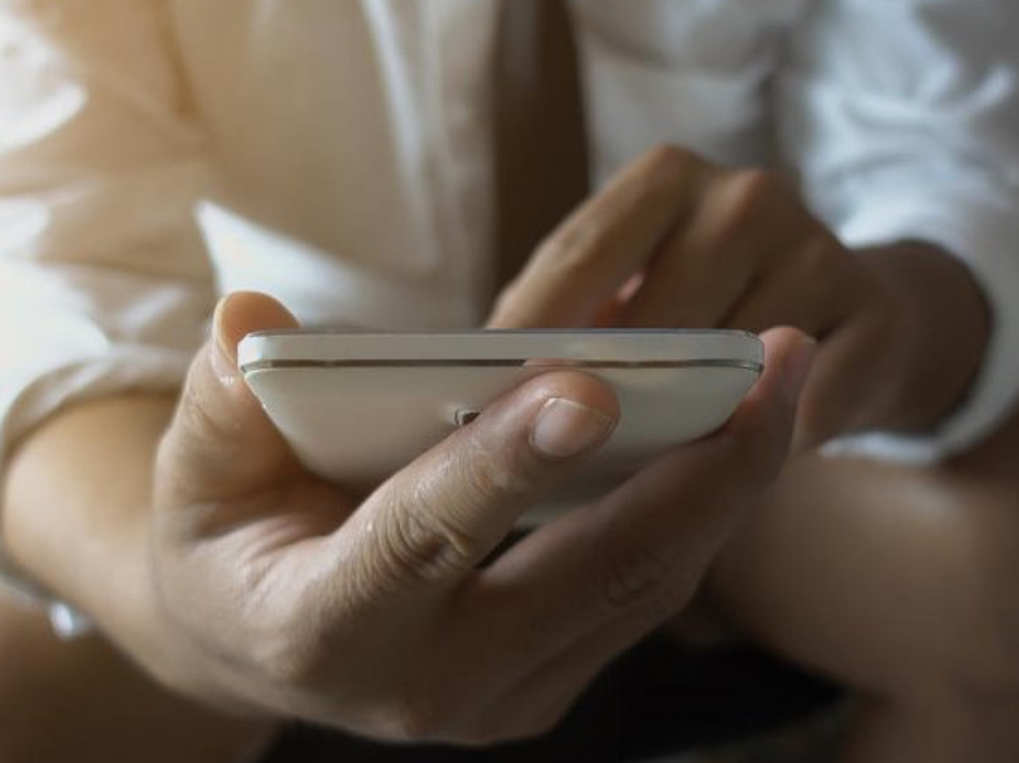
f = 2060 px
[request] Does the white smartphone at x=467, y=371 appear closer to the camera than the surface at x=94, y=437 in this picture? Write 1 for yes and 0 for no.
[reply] 1
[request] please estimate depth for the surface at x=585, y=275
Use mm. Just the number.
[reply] 378
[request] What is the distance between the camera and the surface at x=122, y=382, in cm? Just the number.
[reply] 41.7
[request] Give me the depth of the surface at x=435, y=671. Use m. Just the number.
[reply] 0.346
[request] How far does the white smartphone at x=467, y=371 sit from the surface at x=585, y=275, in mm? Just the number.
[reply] 89
